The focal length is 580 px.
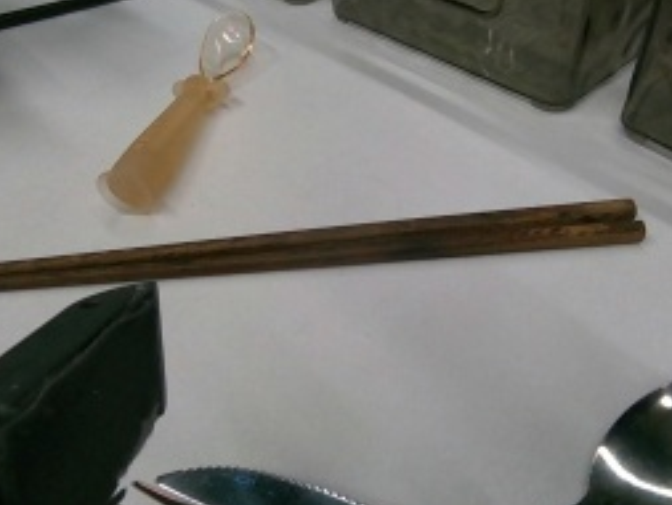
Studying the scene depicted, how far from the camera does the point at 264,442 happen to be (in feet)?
0.500

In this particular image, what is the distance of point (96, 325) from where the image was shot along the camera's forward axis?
7.3 centimetres

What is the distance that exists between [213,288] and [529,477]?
0.112 meters

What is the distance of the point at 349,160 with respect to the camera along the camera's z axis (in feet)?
0.753

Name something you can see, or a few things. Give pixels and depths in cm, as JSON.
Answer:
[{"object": "metal spoon", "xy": [646, 482], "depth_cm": 12.5}, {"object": "orange spoon", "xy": [173, 128], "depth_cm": 24.6}]

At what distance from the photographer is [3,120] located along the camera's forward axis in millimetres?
288

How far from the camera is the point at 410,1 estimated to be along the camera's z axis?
0.861ft

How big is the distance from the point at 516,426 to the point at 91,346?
0.112 m

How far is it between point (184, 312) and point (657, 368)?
141 mm

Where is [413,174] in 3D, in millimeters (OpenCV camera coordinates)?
(30, -30, 219)

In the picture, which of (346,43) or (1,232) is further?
(346,43)

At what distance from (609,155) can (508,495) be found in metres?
0.138

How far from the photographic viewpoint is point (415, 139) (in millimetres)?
233

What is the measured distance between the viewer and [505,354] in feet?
0.525

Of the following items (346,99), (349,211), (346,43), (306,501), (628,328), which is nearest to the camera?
(306,501)

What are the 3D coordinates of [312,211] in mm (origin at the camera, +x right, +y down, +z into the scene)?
(-8, -15, 212)

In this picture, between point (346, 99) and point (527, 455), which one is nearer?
point (527, 455)

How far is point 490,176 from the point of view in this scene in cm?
21.3
